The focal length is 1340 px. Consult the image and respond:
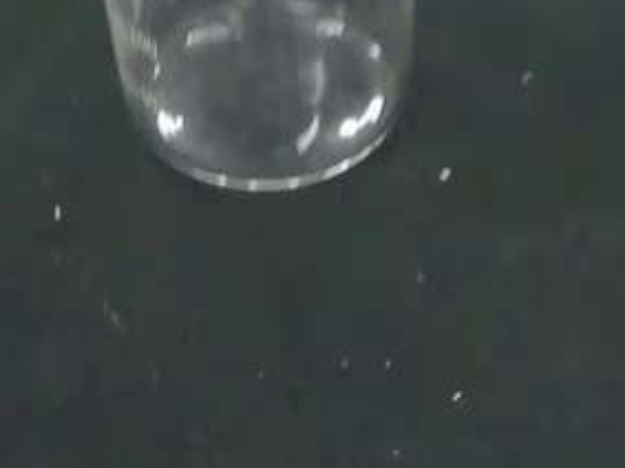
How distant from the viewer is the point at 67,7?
1.044 ft

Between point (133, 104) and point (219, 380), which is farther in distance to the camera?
point (133, 104)

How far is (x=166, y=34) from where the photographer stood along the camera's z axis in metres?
0.263

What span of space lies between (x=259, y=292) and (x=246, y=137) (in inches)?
1.26

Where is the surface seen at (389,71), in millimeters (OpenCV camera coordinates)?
(16, -34, 281)

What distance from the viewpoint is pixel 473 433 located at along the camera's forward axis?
0.808 feet

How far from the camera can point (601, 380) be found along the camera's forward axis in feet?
0.829

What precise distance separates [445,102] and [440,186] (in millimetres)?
24

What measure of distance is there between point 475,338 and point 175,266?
0.061 metres

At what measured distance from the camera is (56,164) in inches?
11.35

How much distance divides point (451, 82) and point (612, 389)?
82 millimetres

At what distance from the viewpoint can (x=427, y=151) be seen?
0.288m

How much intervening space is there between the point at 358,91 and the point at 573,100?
0.169ft

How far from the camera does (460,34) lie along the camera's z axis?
1.014 feet

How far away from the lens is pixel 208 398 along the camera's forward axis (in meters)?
0.252

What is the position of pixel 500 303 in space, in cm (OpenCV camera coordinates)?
(3.6, 1.3, 26.3)

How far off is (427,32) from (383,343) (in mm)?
86

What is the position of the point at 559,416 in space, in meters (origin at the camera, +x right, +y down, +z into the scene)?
(0.045, 0.033, 0.248)

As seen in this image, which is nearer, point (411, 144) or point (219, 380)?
point (219, 380)

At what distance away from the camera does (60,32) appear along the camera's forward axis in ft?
1.026

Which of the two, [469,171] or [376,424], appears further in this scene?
[469,171]
